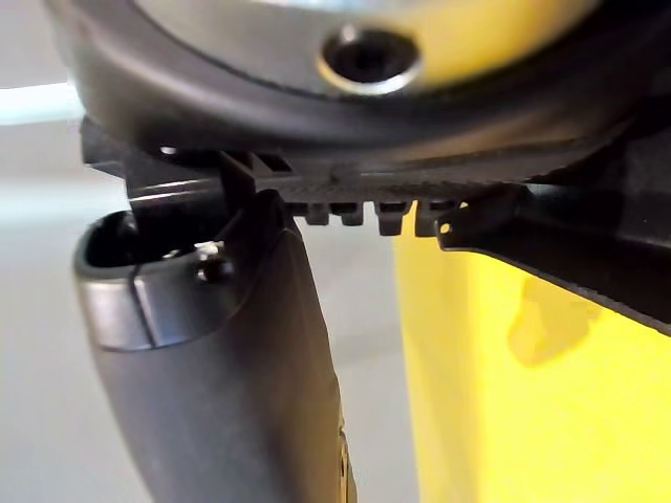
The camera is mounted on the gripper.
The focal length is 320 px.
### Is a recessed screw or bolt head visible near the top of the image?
Yes, a recessed fastener is visible near the top of the image.

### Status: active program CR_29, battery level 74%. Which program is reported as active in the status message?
Program CR_29.

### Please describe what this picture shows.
The picture shows a close-up view of dark mechanical parts, apparently belonging to a gripper, in front of a bright yellow surface and a pale grey background.

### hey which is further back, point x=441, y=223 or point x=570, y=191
point x=441, y=223

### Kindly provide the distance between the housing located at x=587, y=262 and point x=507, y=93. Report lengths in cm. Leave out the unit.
5.0

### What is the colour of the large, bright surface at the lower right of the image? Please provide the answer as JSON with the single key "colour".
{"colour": "yellow"}

